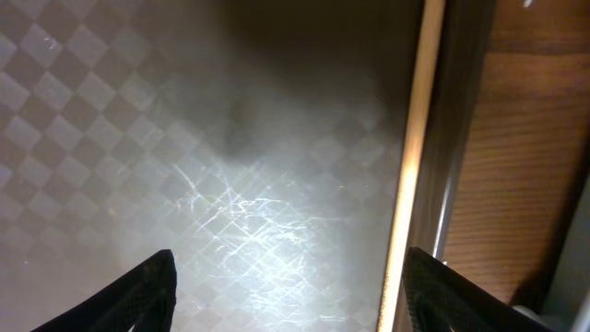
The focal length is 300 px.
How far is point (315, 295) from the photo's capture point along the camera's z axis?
16.4 cm

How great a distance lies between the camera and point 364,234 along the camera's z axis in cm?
15.1

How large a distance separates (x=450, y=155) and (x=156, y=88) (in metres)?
0.135

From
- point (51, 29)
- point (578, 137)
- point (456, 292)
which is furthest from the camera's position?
point (578, 137)

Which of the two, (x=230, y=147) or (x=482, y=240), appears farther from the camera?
(x=482, y=240)

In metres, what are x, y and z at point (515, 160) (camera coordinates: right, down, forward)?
(0.107, -0.002, 0.142)

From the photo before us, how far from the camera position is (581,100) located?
0.434ft

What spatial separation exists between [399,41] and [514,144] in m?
0.076

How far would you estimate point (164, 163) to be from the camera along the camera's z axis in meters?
0.137

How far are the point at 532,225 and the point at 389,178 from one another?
0.084 m

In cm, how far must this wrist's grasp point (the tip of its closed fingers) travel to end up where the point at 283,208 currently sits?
5.3

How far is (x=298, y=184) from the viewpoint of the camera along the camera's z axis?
141mm

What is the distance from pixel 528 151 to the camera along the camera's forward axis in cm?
14.1

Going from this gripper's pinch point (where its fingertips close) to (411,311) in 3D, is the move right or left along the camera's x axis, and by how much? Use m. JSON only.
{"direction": "right", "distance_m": 0.037}

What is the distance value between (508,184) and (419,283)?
0.096 meters

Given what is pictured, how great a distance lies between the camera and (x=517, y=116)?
0.443ft

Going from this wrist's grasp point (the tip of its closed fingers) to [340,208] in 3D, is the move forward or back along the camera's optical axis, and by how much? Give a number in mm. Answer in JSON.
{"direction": "forward", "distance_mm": 51}

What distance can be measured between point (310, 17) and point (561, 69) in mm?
111

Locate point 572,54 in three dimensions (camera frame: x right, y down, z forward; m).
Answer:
(0.118, -0.046, 0.125)

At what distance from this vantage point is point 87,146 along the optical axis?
133 millimetres

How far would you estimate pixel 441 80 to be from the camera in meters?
0.128

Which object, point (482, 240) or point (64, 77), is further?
point (482, 240)

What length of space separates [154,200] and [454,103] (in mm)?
145

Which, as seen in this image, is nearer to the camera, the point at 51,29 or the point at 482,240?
the point at 51,29

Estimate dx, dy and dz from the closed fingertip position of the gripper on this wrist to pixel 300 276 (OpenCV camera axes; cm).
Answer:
(0.5, 2.5, 6.5)

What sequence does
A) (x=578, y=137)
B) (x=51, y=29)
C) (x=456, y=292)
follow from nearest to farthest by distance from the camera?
(x=456, y=292) < (x=51, y=29) < (x=578, y=137)

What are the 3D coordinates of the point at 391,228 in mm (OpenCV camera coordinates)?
(50, 32, 150)
